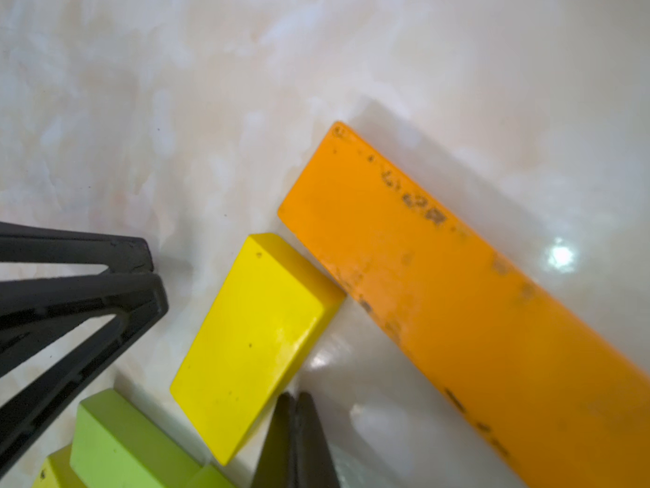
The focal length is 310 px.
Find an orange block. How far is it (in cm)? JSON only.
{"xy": [599, 440], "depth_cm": 5.4}
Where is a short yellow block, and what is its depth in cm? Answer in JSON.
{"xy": [277, 301], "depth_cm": 8.3}
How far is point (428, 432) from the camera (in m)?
0.08
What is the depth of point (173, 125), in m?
0.12
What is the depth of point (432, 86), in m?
0.08
